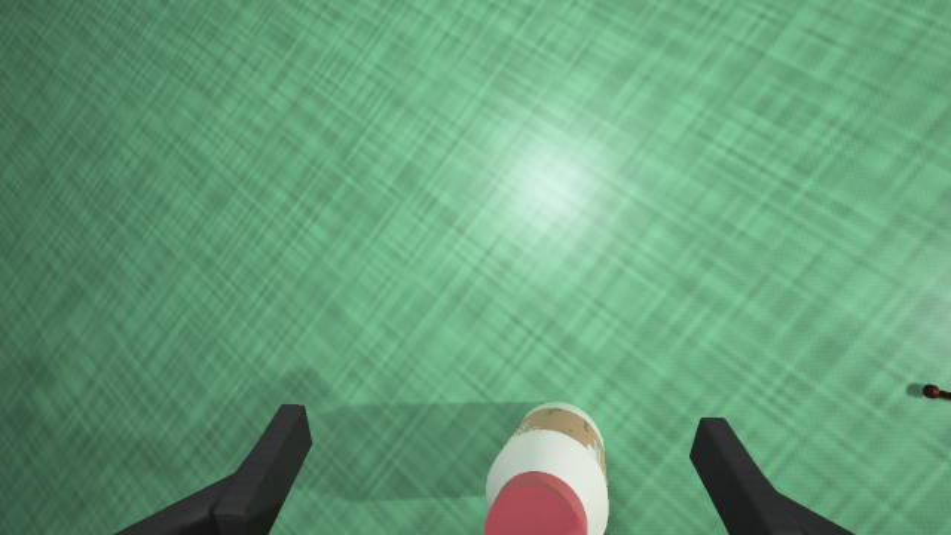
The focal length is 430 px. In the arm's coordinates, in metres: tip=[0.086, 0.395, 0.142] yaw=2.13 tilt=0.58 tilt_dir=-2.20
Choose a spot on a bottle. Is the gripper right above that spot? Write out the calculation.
Bottle: at (549, 476)
Spot straight below the gripper: (546, 373)
Offset right in the picture: about 0.010 m
Offset up in the picture: about -0.022 m
Picture right, in the arm's axes = (cos(yaw), sin(yaw)) = (cos(2.13), sin(2.13)) = (-0.531, 0.848)
Picture up, in the arm's axes = (-sin(yaw), cos(yaw)) = (-0.848, -0.531)
Move = offset right * picture right + offset up * picture up = 0.010 * (-0.531, 0.848) + (-0.022) * (-0.848, -0.531) = (0.013, 0.020) m
Target = tip + move = (0.086, 0.395) + (0.013, 0.020) = (0.099, 0.415) m
Distance to move = sqrt(0.013^2 + 0.020^2) = 0.024 m
Lined up (within 0.02 m)? 0.024 >= 0.02, so no
